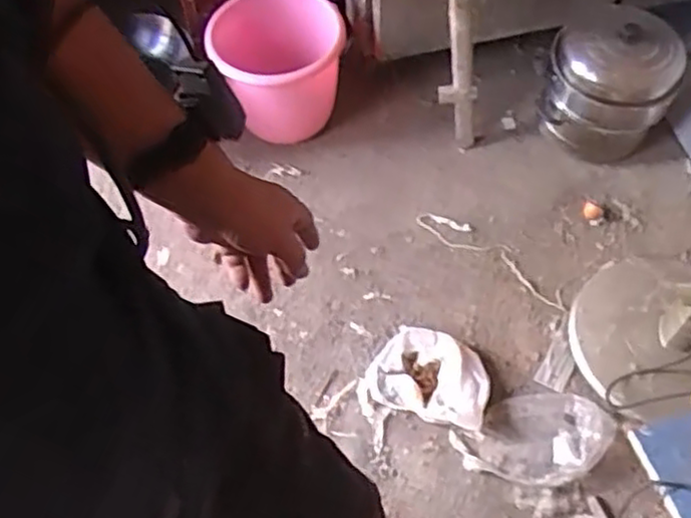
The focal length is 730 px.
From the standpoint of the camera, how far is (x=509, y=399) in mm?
1352

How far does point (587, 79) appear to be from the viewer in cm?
146.4

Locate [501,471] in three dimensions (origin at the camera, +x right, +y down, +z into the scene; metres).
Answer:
(0.276, 0.374, 1.287)

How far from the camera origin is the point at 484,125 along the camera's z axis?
1.767 meters

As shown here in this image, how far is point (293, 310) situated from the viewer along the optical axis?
145.0cm

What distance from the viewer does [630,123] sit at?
4.840 feet

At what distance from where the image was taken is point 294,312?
144.9 centimetres

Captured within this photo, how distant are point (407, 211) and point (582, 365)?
48.3 centimetres

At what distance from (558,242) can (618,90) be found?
326mm

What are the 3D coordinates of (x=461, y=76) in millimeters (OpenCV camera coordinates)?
(249, -390, 1560)

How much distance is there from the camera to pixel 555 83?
4.978 ft

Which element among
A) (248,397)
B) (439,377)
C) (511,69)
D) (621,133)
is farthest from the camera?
(511,69)

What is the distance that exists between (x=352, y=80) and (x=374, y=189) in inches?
12.74

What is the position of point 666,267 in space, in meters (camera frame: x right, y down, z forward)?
(0.662, 0.018, 1.505)

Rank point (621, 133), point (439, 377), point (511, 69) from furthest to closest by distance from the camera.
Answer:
point (511, 69) > point (621, 133) > point (439, 377)

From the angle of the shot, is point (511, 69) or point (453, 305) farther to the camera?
point (511, 69)

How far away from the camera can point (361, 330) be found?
4.696 feet

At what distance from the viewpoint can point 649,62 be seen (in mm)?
1418

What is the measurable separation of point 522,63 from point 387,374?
0.818 meters

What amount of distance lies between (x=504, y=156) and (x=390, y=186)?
10.57 inches

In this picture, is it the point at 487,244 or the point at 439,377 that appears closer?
the point at 439,377

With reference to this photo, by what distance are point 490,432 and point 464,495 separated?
0.398 ft

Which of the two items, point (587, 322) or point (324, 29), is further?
point (324, 29)
